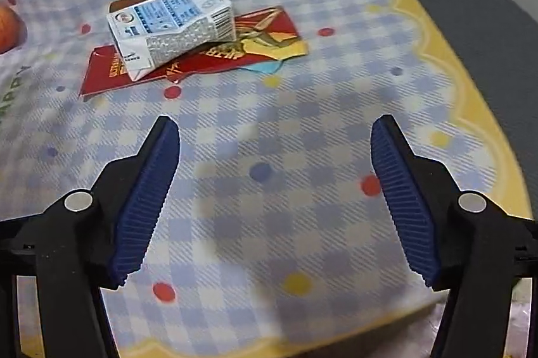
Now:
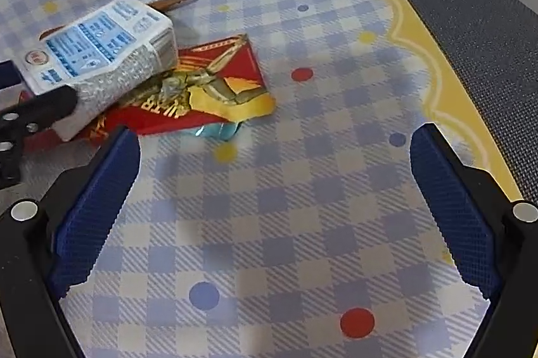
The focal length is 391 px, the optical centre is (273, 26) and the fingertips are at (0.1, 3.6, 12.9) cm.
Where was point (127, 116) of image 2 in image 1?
[195, 61]
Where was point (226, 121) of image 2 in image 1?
[272, 59]
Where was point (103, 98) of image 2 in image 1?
[167, 51]
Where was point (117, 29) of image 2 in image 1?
[190, 4]
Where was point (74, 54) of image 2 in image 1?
[153, 18]
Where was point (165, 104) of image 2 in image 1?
[225, 51]
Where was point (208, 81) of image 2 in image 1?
[256, 35]
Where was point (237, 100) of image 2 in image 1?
[280, 45]
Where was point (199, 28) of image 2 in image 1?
[243, 3]
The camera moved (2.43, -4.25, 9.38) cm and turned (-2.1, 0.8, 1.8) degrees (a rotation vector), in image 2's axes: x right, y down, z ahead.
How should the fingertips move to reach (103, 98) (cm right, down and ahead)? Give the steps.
In image 1: (167, 51)
Lens distortion: too large to triangulate
Estimated depth: about 22.3 cm
Right of the camera: about -10.5 cm
Down from the camera: about 4.4 cm
From the fingertips = (right, down, depth) - fingertips = (-10.5, 4.4, 22.3) - (0.1, 3.6, 12.9) = (-10.6, 0.8, 9.4) cm
Between the fingers? no
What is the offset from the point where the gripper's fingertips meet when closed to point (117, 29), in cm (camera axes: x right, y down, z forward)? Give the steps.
In image 1: (190, 4)
Lens distortion: too large to triangulate
Estimated depth: about 26.3 cm
Right of the camera: about -11.1 cm
Down from the camera: about 0.2 cm
From the fingertips = (right, down, depth) - fingertips = (-11.1, 0.2, 26.3) - (0.1, 3.6, 12.9) = (-11.2, -3.4, 13.4) cm
Between the fingers? no
